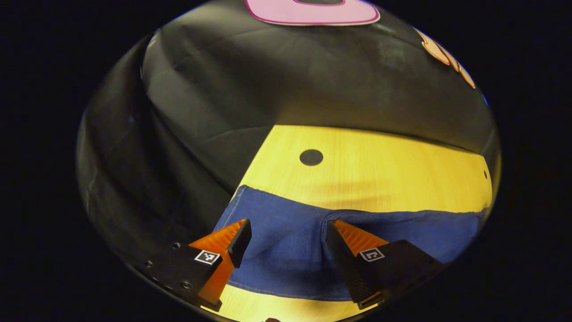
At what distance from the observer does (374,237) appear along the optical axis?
3.28 inches

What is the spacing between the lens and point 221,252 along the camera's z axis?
0.072 meters

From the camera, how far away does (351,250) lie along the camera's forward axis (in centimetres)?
7.3

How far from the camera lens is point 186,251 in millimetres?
56

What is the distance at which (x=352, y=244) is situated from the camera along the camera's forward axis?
0.263 ft

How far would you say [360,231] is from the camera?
9.8 centimetres

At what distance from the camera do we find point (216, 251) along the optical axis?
0.071 meters

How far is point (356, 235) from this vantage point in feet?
0.309
